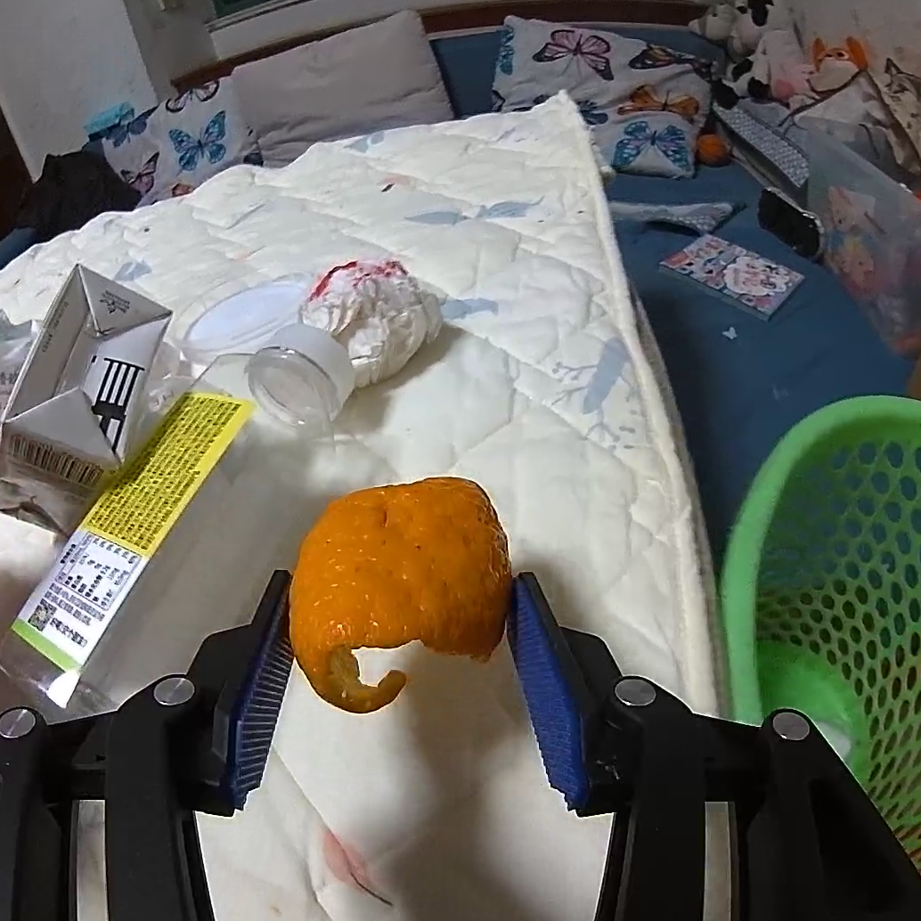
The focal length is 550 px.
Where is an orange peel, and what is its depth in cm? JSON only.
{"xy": [395, 565], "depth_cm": 10.5}
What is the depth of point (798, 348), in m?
0.61
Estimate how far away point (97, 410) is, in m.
0.15
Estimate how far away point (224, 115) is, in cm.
140.2
